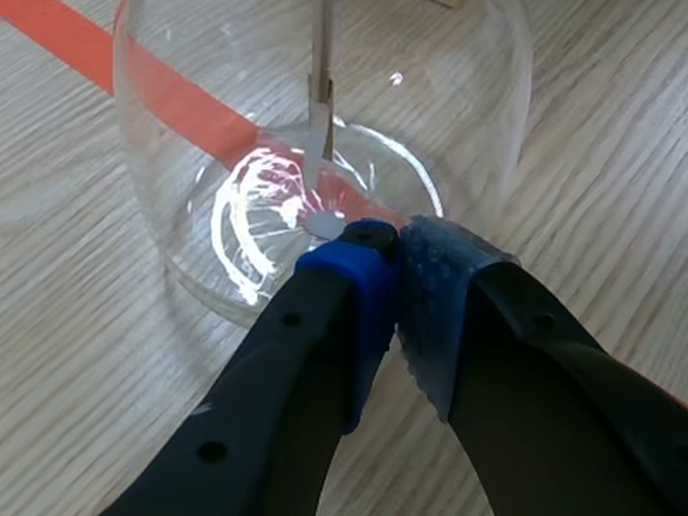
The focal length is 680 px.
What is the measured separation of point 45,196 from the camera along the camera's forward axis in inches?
7.78

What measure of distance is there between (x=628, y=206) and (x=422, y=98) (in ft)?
0.234

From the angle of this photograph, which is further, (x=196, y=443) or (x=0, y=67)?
(x=0, y=67)

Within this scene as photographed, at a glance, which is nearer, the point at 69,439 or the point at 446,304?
the point at 446,304

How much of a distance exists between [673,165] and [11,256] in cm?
20.1

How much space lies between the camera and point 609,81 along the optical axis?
23.1 centimetres

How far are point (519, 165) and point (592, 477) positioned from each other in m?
0.148

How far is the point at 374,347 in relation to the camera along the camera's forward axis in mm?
115

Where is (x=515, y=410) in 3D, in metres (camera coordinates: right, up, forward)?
(0.023, -0.020, 0.091)

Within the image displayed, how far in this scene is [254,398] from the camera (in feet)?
0.248

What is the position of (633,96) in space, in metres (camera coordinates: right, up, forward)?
(0.099, 0.055, 0.227)

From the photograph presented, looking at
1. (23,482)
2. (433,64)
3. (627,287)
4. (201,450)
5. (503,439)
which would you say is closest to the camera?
(201,450)

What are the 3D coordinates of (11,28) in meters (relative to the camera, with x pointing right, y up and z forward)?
(-0.120, 0.083, 0.237)

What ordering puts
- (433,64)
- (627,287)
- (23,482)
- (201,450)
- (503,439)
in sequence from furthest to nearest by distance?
(433,64)
(627,287)
(23,482)
(503,439)
(201,450)

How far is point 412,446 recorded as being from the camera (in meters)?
0.163

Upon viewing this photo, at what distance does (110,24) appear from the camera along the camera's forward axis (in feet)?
0.784

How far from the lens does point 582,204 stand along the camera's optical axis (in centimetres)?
20.3

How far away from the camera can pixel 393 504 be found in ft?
0.511

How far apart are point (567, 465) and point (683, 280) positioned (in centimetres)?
13.1

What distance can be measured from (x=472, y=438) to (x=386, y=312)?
0.083 feet

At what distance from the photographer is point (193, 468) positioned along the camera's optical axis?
0.066 m

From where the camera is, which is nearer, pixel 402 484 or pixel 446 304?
pixel 446 304

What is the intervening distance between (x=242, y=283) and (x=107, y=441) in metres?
0.049
